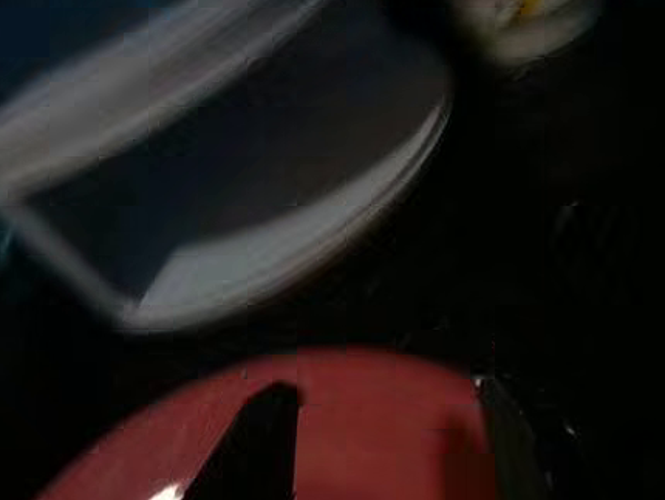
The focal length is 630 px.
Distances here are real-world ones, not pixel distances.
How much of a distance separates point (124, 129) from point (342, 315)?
0.107 metres

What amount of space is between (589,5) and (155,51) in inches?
8.00

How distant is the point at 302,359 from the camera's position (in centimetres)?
22.7

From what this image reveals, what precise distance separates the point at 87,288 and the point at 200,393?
0.277 feet

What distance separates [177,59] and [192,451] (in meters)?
0.130

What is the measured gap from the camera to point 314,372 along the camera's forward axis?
8.65 inches

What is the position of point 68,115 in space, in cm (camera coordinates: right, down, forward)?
(-9.0, -4.6, 22.2)

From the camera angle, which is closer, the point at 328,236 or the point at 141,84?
the point at 141,84

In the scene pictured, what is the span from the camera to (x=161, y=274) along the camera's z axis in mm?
298

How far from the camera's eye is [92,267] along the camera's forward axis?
27.9 cm

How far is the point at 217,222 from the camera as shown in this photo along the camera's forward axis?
0.306m

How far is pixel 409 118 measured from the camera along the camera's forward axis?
0.304 metres

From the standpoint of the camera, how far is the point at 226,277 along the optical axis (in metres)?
0.283

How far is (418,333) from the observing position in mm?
230

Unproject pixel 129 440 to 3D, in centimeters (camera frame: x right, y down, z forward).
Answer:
(-7.4, 6.9, 22.9)

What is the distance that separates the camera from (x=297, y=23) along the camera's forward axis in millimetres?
211

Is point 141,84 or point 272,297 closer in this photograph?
point 141,84

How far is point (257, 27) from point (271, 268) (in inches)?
4.10

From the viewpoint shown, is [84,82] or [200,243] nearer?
[84,82]

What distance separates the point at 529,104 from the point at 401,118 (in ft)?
0.199

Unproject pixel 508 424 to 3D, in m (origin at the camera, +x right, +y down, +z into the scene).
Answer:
(0.025, 0.025, 0.090)
